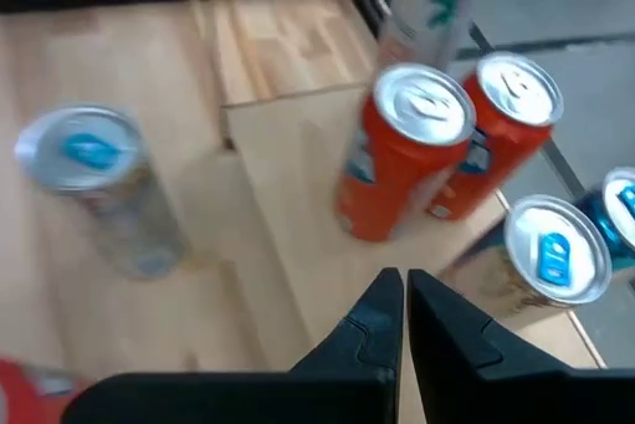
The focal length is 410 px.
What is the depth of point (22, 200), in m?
0.303
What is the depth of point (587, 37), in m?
2.105
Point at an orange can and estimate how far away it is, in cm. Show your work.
Position in the image: (408, 149)
Edge pixels: (352, 139), (452, 171)
Size in pixels = sqrt((452 - 352)^2 + (171 - 139)^2) = 105 px
True size ≈ 5.8 cm
Depth = focal length * true size / size in pixels = 410 * 5.8 / 105 = 22.6 cm
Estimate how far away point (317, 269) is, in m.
0.289
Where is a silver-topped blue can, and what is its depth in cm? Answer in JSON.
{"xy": [631, 205], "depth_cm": 20.2}
